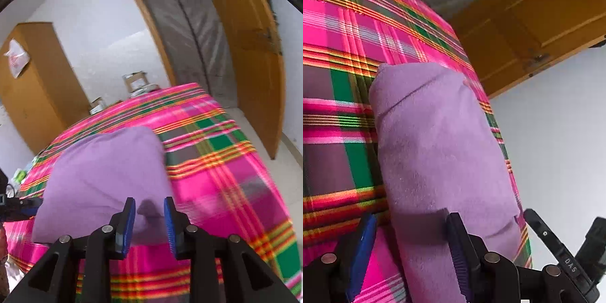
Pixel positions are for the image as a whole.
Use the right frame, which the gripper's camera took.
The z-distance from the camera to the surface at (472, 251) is 8.7 cm.
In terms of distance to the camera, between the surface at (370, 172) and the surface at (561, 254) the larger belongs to the surface at (561, 254).
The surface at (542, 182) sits 118.1 cm from the camera.
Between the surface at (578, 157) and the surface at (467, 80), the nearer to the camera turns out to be the surface at (467, 80).
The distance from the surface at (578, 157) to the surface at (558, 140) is 16.4 cm.
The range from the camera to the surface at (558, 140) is 115.8 cm.
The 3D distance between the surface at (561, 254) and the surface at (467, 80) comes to 39.3 cm.
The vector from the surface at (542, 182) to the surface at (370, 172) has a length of 120.9 cm.
